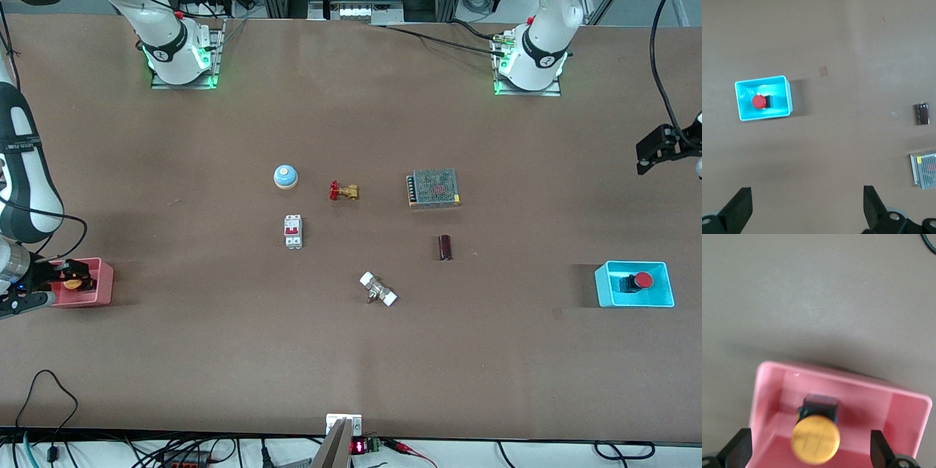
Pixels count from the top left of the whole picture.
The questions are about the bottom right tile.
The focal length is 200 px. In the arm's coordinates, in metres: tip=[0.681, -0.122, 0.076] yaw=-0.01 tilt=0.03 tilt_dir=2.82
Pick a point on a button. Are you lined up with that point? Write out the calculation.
Button: at (815, 439)
Going straight down, the gripper lands at: (812, 435)
Gap right in the picture ≈ 0.002 m
Gap up in the picture ≈ -0.001 m
Picture right, in the arm's axes = (cos(yaw), sin(yaw)) = (cos(-0.01), sin(-0.01)) = (1.000, -0.010)
Picture up, in the arm's axes = (-sin(yaw), cos(yaw)) = (0.010, 1.000)
Move = gap right × picture right + gap up × picture up = 0.002 × (1.000, -0.010) + (-0.001) × (0.010, 1.000) = (0.002, -0.001) m
Goal = tip + move = (0.681, -0.122) + (0.002, -0.001) = (0.683, -0.123) m
Length of the move = √(0.002² + (-0.001)²) = 0.002 m
Lined up (within 0.02 m)? 0.002 < 0.02, so yes
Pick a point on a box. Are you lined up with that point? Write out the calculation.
Box: at (904, 418)
Going straight down, the gripper lands at: (812, 435)
Gap right in the picture ≈ 0.088 m
Gap up in the picture ≈ -0.002 m
Picture right, in the arm's axes = (cos(yaw), sin(yaw)) = (cos(-0.01), sin(-0.01)) = (1.000, -0.010)
Picture up, in the arm's axes = (-sin(yaw), cos(yaw)) = (0.010, 1.000)
Move = gap right × picture right + gap up × picture up = 0.088 × (1.000, -0.010) + (-0.002) × (0.010, 1.000) = (0.088, -0.003) m
Goal = tip + move = (0.681, -0.122) + (0.088, -0.003) = (0.769, -0.125) m
Length of the move = √(0.088² + (-0.003)²) = 0.088 m
Lined up (within 0.02 m)? 0.088 ≥ 0.02, so no
